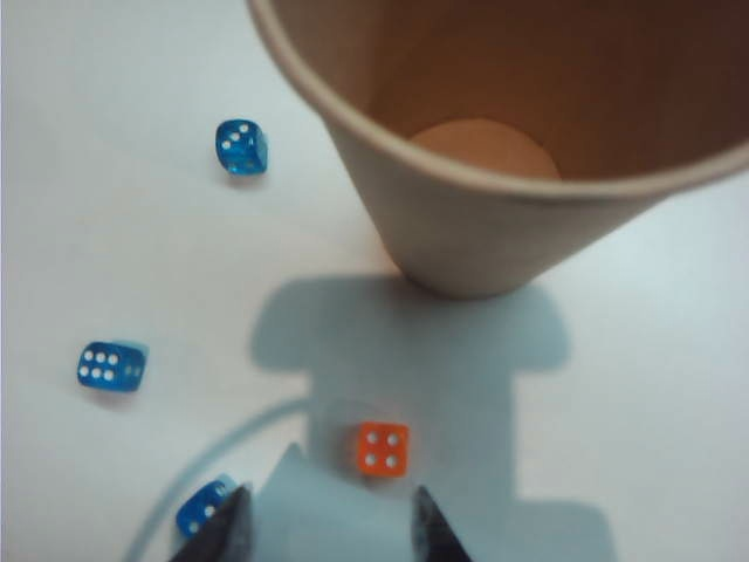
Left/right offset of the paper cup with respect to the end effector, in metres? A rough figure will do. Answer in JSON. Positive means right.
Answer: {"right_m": 0.04}
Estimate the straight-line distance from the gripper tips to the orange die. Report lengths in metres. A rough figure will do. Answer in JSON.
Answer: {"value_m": 0.03}
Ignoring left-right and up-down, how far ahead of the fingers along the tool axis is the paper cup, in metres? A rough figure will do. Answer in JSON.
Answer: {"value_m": 0.08}
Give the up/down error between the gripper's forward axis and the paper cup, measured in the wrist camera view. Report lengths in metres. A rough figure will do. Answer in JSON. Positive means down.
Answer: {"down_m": -0.03}
